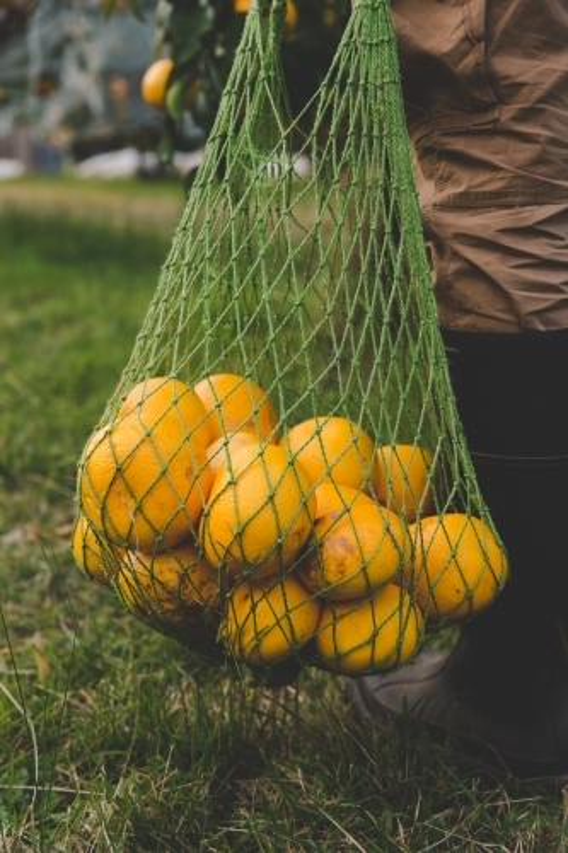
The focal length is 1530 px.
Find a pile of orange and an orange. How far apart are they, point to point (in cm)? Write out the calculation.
Pile of orange: at (275, 528), depth ≈ 107.4 cm
Orange: at (144, 483), depth ≈ 111.1 cm
Gap in the image plane ≈ 10.0 cm
Depth gap = 111.1 - 107.4 = 3.7 cm
Total distance = √(gap in the image plane² + depth gap²) = √(10.0² + 3.7²) = 10.7 cm
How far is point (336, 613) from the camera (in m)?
1.125
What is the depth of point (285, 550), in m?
1.090
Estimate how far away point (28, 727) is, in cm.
131.4
